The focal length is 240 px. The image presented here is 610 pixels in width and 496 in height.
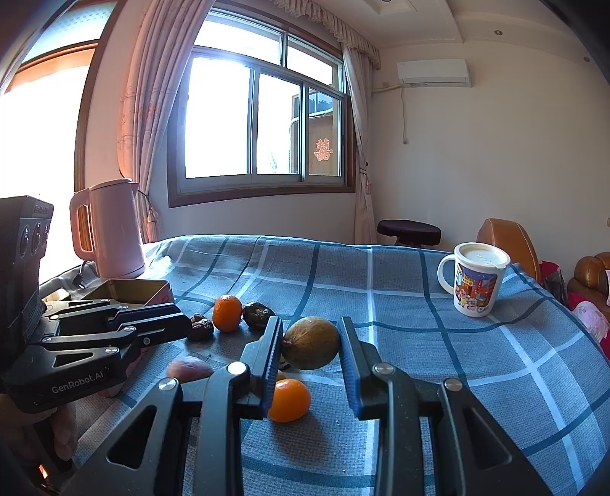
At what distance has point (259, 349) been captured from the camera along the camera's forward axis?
0.09 meters

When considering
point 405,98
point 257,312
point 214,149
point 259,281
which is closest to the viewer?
point 257,312

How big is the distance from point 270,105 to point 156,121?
3.179 feet

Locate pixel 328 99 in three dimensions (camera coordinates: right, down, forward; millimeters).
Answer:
(213, -1634, 1930)

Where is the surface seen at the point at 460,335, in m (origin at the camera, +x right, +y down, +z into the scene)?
(0.208, 0.099, 0.258)

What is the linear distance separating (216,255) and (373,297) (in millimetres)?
328

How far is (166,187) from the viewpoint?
3.430 ft

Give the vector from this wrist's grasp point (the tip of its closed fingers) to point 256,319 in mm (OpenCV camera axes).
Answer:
(-64, 33, 147)

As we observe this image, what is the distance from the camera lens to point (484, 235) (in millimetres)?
1193

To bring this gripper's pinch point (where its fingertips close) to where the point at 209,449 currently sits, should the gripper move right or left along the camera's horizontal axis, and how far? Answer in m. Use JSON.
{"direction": "left", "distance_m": 0.026}

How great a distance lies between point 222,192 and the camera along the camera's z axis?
4.321ft

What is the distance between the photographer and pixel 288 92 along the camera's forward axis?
1567mm

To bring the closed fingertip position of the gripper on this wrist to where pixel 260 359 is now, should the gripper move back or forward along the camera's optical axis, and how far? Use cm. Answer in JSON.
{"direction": "back", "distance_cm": 4.5}

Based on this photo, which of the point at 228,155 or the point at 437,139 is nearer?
the point at 228,155

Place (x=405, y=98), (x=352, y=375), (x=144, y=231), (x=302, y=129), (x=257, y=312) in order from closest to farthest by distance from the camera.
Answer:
1. (x=352, y=375)
2. (x=257, y=312)
3. (x=144, y=231)
4. (x=302, y=129)
5. (x=405, y=98)

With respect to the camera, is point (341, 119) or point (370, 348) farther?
point (341, 119)

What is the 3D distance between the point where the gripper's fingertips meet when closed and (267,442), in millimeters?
107

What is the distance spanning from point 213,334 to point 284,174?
1670 millimetres

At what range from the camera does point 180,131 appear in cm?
101.0

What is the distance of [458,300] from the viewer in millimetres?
318

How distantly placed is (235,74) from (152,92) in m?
0.72

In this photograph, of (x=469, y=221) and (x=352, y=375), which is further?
(x=469, y=221)

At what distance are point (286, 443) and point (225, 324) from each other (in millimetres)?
165

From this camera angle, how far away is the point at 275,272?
1.421ft

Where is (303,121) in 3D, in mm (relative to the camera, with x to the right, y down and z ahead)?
(-36, -1180, 1710)

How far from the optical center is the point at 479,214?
1.78m

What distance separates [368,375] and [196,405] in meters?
0.06
